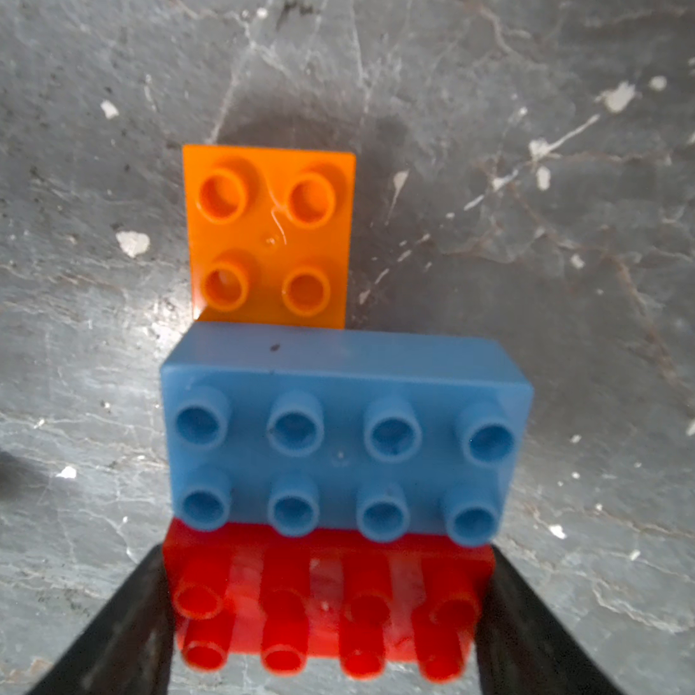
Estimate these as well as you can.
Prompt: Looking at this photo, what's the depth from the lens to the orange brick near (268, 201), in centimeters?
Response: 8.0 centimeters or so.

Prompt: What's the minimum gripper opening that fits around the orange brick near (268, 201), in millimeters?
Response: Maybe 31 millimeters.

